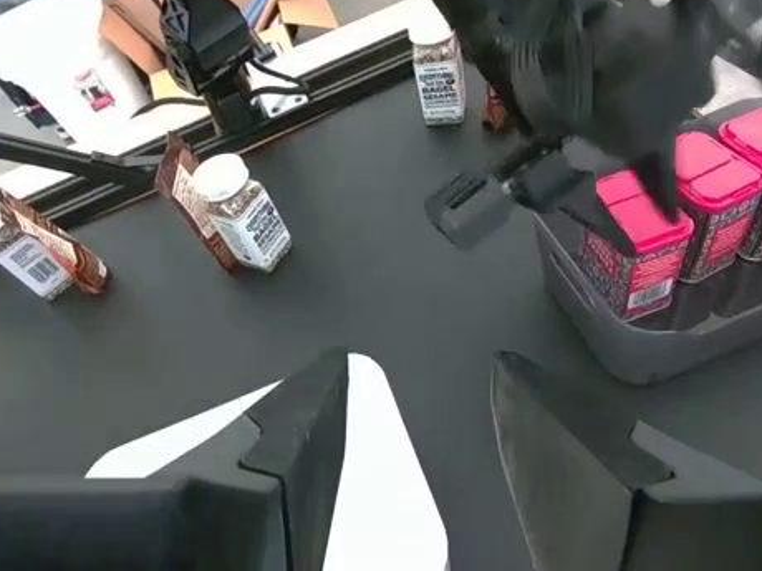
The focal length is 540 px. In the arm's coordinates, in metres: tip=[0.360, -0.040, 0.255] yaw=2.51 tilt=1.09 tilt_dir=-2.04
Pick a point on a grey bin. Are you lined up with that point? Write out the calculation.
Grey bin: pixel (670, 348)
Going straight down, the gripper lands: below the image
Offset right in the image ≈ 0.107 m
Offset up in the image ≈ 0.117 m
Image right, in the arm's axes = (cos(yaw), sin(yaw)) = (cos(2.51), sin(2.51)) = (-0.807, 0.590)
Image up, in the arm's axes = (-sin(yaw), cos(yaw)) = (-0.590, -0.807)
Move = offset right × image right + offset up × image up = 0.107 × (-0.807, 0.590) + 0.117 × (-0.590, -0.807) = (-0.155, -0.031) m
Target = tip + move = (0.360, -0.040) + (-0.155, -0.031) = (0.205, -0.071) m
Length of the move = √((-0.155)² + (-0.031)²) = 0.158 m
Lined up (within 0.02 m)? 0.158 ≥ 0.02, so no
